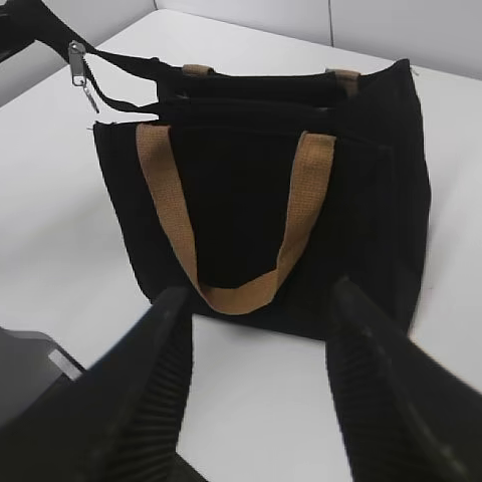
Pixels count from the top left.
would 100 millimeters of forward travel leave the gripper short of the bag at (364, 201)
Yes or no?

yes

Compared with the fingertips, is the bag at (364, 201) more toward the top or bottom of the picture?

The bag at (364, 201) is nearer the top of the picture than the fingertips.

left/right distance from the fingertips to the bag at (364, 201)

Centering the tool tip on the bag at (364, 201) calls for a sideways translation of 76 millimeters to the right.

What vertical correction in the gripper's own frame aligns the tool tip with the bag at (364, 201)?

In the gripper's own frame, the vertical correction needed to align with the bag at (364, 201) is 56 millimeters down.

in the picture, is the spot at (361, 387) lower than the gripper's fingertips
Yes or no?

Yes.

